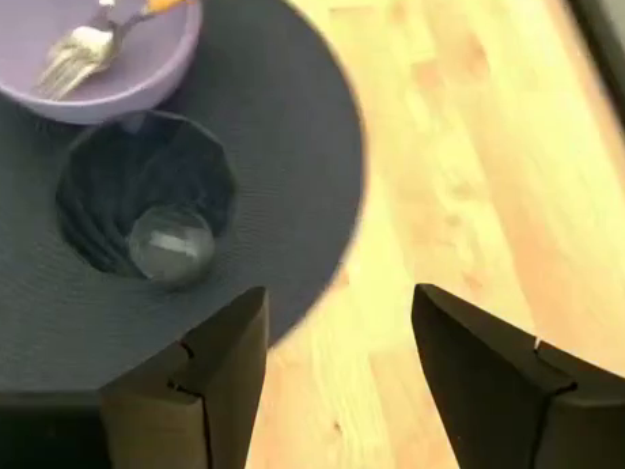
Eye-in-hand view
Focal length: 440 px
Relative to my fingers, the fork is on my left.
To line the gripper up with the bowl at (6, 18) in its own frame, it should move 21 centimeters to the left and 8 centimeters up.
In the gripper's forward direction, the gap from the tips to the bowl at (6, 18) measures 23 centimeters.
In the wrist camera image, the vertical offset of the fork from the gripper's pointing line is 6 centimeters up.
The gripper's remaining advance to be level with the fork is 25 centimeters.
